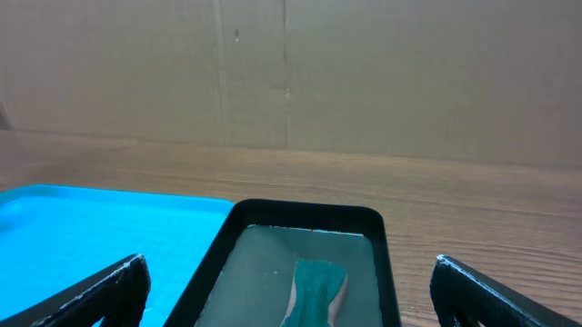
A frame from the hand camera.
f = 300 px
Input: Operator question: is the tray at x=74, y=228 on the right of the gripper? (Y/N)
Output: N.
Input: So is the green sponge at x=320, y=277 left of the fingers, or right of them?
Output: Right.
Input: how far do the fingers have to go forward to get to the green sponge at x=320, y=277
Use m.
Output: Approximately 0.144 m.
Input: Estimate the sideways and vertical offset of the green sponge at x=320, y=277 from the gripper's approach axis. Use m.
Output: Right 0.031 m, down 0.152 m.
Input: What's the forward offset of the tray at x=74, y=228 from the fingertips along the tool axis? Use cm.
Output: Approximately 26.2 cm.
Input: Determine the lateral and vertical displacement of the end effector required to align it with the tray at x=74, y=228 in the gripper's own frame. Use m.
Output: Left 0.304 m, down 0.185 m.
